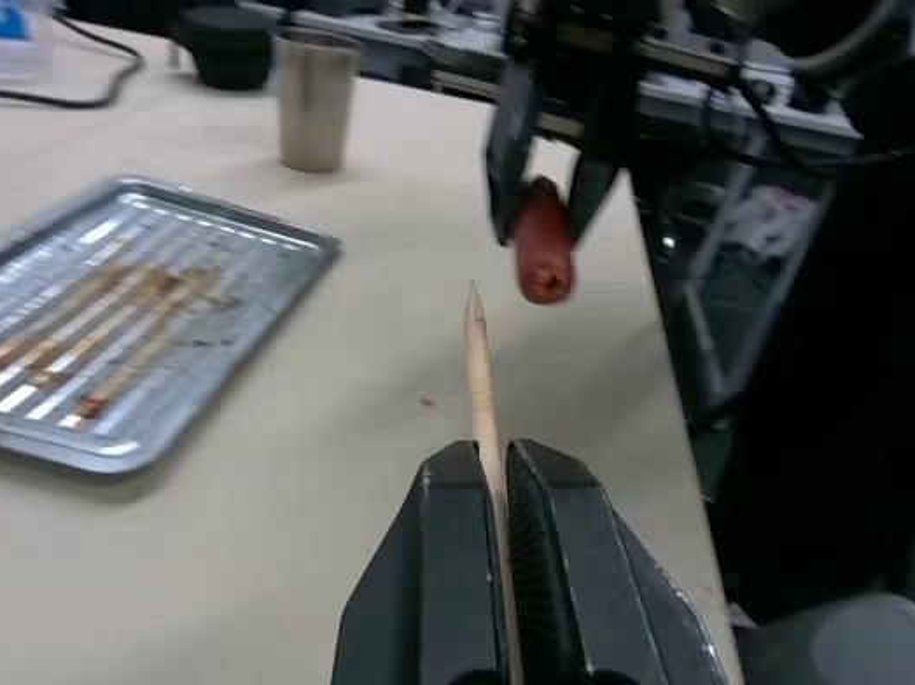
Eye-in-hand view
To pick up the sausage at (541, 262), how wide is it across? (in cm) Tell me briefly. To fit around the sausage at (541, 262), the fingers should spread 1.9 cm.
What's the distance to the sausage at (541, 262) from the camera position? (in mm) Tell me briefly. The sausage at (541, 262) sits 214 mm from the camera.
